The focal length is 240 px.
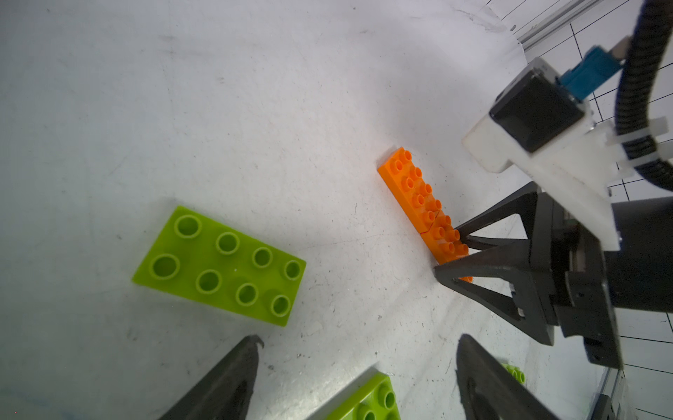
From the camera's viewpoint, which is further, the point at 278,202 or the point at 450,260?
the point at 450,260

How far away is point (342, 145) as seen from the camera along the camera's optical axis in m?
0.17

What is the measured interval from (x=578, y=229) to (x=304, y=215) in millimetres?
157

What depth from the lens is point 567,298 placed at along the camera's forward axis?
13.0 cm

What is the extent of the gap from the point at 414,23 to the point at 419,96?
0.10 metres

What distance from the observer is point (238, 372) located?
0.08 meters

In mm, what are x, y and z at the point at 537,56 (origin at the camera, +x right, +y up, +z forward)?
(509, 383, 624)

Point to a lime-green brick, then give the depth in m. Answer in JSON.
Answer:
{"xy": [367, 400], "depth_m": 0.130}

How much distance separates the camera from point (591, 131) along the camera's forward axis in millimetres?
105

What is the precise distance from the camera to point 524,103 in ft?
0.36

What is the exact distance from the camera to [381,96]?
0.694 ft

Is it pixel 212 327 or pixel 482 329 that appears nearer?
pixel 212 327

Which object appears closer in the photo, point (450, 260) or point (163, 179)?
point (163, 179)

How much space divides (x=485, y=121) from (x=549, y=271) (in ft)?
0.27

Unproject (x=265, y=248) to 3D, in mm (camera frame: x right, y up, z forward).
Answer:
(-37, -17, 110)

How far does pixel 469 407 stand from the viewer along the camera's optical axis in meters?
0.08

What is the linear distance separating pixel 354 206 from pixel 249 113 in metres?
0.08

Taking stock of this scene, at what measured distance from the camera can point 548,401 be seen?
0.28 m
